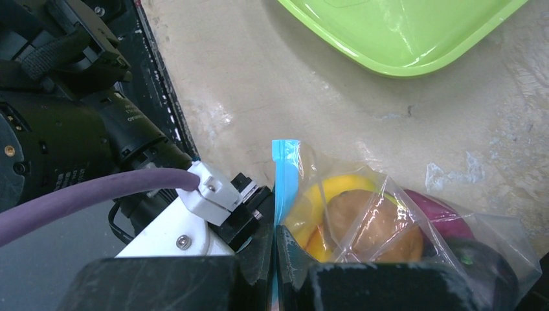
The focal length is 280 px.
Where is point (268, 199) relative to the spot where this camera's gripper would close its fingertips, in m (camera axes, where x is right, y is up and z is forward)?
(-0.004, 0.011, 0.028)

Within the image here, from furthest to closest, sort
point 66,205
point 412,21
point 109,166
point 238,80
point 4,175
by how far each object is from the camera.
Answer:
point 238,80 > point 412,21 > point 109,166 > point 4,175 > point 66,205

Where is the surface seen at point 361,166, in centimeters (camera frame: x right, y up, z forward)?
(9.3, -0.9, 31.8)

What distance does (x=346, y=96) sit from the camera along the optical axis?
32.7cm

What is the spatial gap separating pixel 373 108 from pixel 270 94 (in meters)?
0.125

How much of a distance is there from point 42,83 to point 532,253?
417 mm

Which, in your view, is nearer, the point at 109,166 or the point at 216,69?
the point at 109,166

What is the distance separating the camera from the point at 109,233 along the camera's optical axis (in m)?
0.392

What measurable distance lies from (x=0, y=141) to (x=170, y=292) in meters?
0.131

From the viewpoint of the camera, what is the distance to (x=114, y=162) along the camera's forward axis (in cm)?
17.0

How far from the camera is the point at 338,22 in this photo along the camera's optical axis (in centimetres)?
33.0

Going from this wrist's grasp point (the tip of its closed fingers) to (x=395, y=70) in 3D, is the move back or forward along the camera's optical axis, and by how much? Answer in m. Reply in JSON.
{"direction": "forward", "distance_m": 0.093}

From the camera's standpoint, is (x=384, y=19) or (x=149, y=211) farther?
(x=384, y=19)

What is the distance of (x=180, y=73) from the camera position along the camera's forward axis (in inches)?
15.22

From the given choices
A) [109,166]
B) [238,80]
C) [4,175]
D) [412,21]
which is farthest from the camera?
[238,80]

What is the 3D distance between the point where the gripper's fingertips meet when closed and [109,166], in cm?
10.3

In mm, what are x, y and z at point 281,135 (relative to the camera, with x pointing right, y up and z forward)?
(2, 29, 345)

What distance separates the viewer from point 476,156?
0.290m

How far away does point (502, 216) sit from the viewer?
0.920ft

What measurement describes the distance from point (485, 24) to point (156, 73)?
0.378 meters

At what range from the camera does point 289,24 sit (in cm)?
35.0

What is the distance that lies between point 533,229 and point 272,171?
275 millimetres

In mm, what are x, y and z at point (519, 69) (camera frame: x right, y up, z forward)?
(246, 92, 284)

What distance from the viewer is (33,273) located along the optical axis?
1.384 ft

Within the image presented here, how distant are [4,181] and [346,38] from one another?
0.322 m

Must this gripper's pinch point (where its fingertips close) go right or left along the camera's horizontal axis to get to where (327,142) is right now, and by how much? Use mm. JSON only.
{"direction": "right", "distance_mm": 59}
